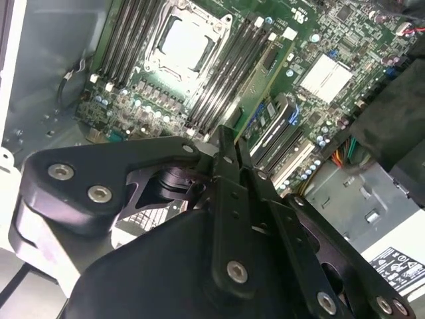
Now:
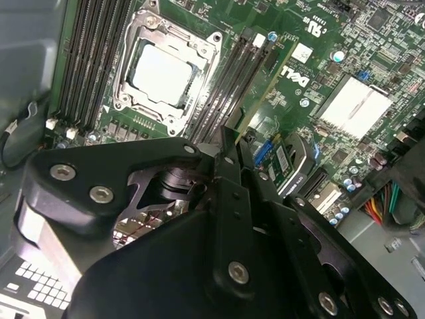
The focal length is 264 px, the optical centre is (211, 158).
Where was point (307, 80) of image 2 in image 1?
[292, 55]
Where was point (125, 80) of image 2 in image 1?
[156, 47]
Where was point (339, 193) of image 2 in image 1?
[313, 146]
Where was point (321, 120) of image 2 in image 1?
[301, 87]
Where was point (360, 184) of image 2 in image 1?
[329, 140]
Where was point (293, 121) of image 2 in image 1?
[281, 88]
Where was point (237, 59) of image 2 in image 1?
[242, 36]
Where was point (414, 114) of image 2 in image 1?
[369, 87]
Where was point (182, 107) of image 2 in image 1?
[198, 71]
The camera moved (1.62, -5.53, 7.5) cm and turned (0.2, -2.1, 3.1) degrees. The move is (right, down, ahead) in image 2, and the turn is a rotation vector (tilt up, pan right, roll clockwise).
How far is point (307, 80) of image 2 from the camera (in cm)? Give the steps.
In image 1: (292, 55)
Lens distortion: small
Corrected for the turn = (292, 55) rotated by (-0.2, 2.1, -3.1) degrees = (297, 50)
Parallax in y = 50 − 80 = -30 px
Pixels from centre = 50 − 158 = -108 px
Depth = (focal length × move down − pixels from centre × move ahead) ÷ parallax = (264 × (-5.53) − (-108) × 7.5) ÷ (-30) = (-1459.92 − (-810)) ÷ (-30) = -649.92 ÷ (-30) = 21.7 cm
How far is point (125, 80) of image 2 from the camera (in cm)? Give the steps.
In image 1: (156, 47)
Lens distortion: small
Corrected for the turn = (156, 47) rotated by (-0.2, 2.1, -3.1) degrees = (160, 52)
Parallax in x = 160 − 125 = 35 px
Pixels from centre = 160 − 211 = -51 px
Depth = (focal length × move right − pixels from centre × move ahead) ÷ parallax = (264 × 1.62 − (-51) × 7.5) ÷ 35 = (427.68 − (-382.5)) ÷ 35 = 810.18 ÷ 35 = 23.1 cm
